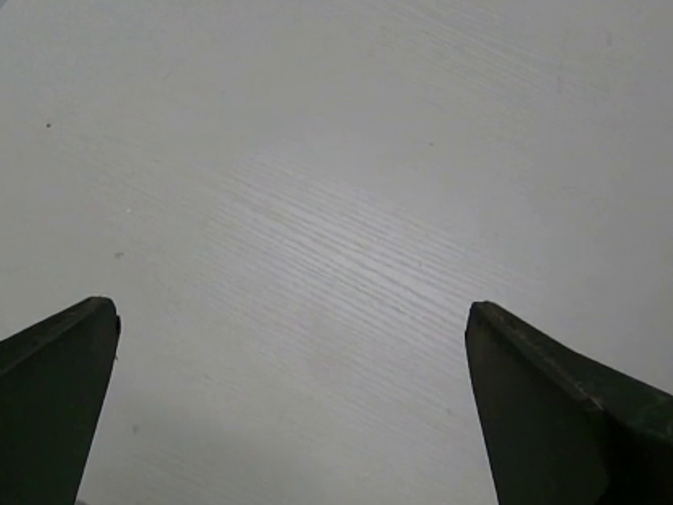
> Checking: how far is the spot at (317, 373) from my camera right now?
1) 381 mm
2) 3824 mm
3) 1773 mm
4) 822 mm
1)
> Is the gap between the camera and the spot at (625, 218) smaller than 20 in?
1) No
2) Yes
2)
